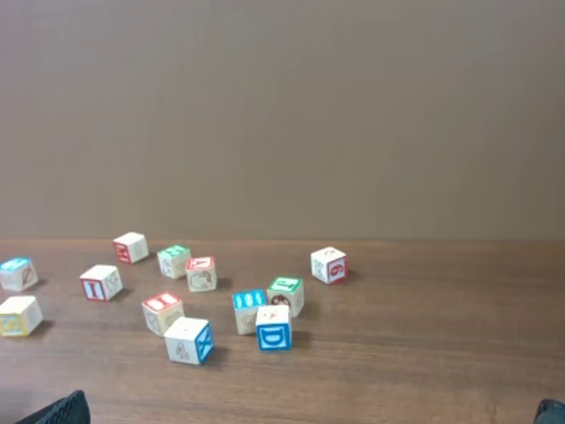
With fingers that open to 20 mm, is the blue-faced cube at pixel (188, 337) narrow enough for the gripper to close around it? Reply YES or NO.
NO.
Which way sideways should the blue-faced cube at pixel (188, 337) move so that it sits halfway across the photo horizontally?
right
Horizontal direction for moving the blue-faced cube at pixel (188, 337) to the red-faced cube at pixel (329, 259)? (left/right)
right
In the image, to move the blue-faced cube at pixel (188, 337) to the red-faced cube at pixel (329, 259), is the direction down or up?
up
